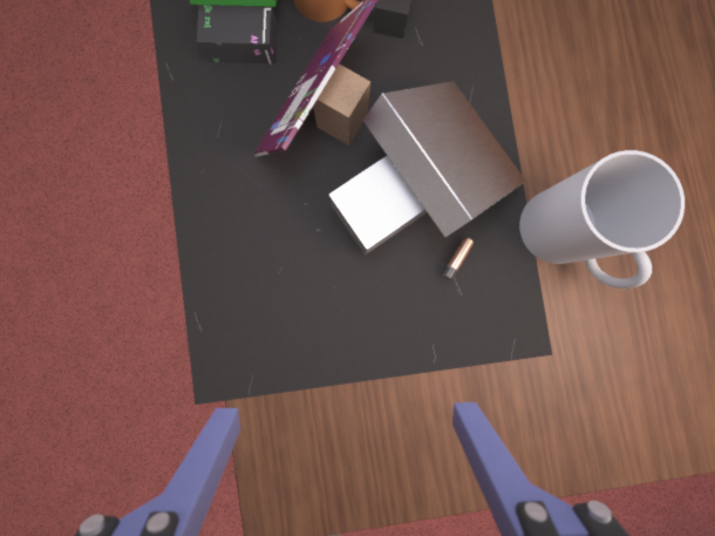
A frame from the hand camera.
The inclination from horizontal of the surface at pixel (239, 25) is 0°.
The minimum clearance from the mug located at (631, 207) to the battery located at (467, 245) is 59 millimetres.
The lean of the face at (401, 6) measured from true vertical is 89°.
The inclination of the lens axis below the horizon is 85°.
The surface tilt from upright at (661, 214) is 0°.
